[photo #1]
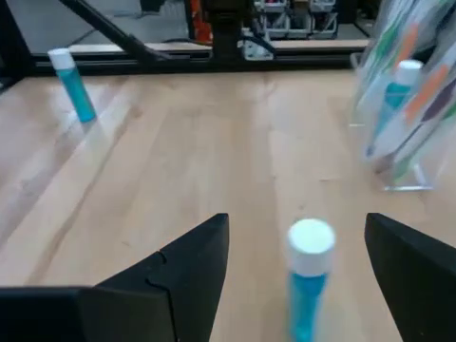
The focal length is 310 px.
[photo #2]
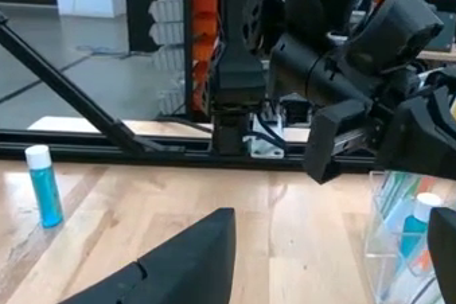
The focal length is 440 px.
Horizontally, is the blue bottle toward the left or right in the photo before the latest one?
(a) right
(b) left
(a)

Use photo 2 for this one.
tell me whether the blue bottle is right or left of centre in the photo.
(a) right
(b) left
(b)

